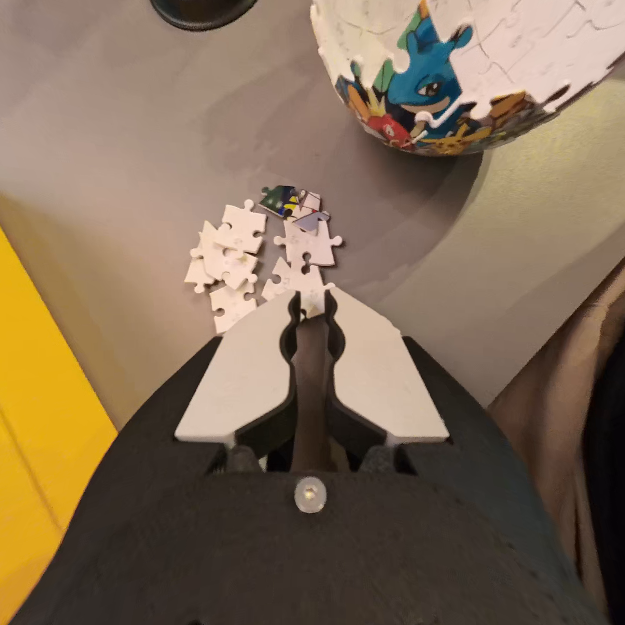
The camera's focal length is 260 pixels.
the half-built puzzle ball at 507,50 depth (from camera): 14.0 cm.
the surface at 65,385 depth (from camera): 14.8 cm.
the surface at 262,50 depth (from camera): 17.5 cm.
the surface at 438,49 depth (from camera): 7.6 cm.
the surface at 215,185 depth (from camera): 17.0 cm.
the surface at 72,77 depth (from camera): 19.1 cm.
